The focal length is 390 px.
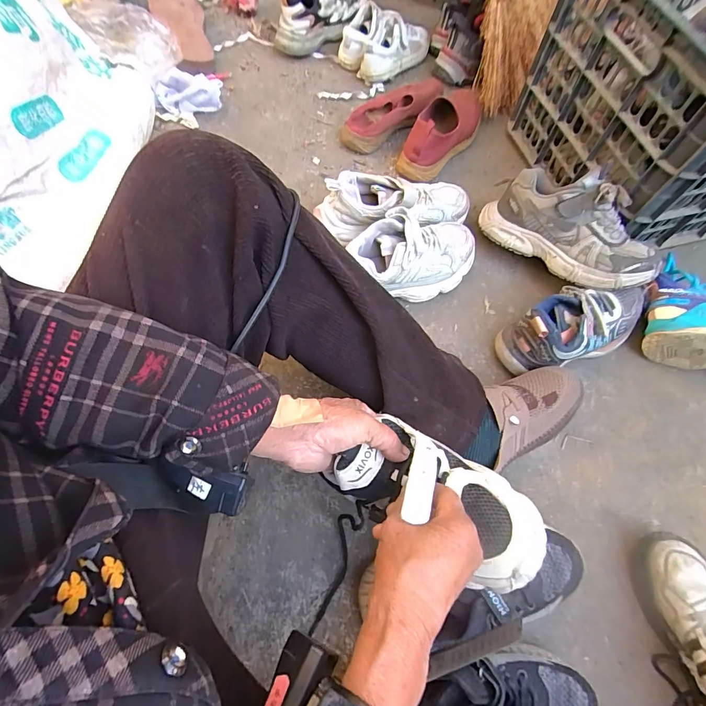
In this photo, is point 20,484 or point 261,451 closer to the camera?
point 20,484

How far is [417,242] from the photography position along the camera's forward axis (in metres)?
0.53

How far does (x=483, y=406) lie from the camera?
416mm

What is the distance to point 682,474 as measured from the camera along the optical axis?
0.49 meters

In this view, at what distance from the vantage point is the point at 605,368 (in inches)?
21.23

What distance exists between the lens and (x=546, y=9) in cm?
72.8

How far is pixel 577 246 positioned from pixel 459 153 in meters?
0.31

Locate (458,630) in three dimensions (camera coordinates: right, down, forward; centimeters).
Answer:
(9.7, 25.3, 35.6)

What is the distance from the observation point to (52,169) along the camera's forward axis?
505 mm

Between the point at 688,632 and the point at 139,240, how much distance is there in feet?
1.97

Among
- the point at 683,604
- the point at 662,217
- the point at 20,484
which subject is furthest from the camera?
the point at 662,217

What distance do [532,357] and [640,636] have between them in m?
0.32

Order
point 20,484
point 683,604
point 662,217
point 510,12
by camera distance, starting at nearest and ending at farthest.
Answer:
point 20,484
point 683,604
point 662,217
point 510,12

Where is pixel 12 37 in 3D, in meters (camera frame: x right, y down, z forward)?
(-0.425, -0.395, 0.488)

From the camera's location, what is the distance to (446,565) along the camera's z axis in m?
0.24

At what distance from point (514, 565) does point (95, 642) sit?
267 mm

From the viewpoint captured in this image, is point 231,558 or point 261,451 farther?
point 231,558

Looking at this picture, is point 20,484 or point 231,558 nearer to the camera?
point 20,484

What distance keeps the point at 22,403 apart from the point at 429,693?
0.39 meters

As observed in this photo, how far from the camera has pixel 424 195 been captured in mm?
583

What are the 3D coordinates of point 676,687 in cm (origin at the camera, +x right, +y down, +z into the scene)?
(32.2, 33.3, 38.7)

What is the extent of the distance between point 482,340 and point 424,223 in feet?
0.62

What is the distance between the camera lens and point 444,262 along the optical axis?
0.55 meters
